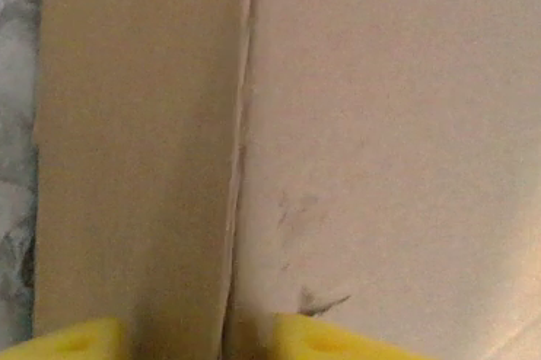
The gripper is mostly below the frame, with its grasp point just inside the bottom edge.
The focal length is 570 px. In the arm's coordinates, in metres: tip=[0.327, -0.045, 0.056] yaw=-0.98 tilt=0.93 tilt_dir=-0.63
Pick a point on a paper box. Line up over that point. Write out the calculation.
Paper box: at (413, 88)
Where the gripper would land: (194, 347)
Offset right in the picture ≈ 0.054 m
Offset up in the picture ≈ 0.040 m
Picture right, in the arm's axes = (cos(yaw), sin(yaw)) = (cos(-0.98), sin(-0.98)) = (0.557, -0.830)
Picture up, in the arm's axes = (-sin(yaw), cos(yaw)) = (0.830, 0.557)
Move = offset right * picture right + offset up * picture up = 0.054 * (0.557, -0.830) + 0.040 * (0.830, 0.557) = (0.063, -0.023) m
Target = tip + move = (0.327, -0.045) + (0.063, -0.023) = (0.390, -0.068) m
Length of the move = sqrt(0.063^2 + (-0.023)^2) = 0.067 m
Lined up before moving (within 0.02 m)? 0.067 >= 0.02, so no
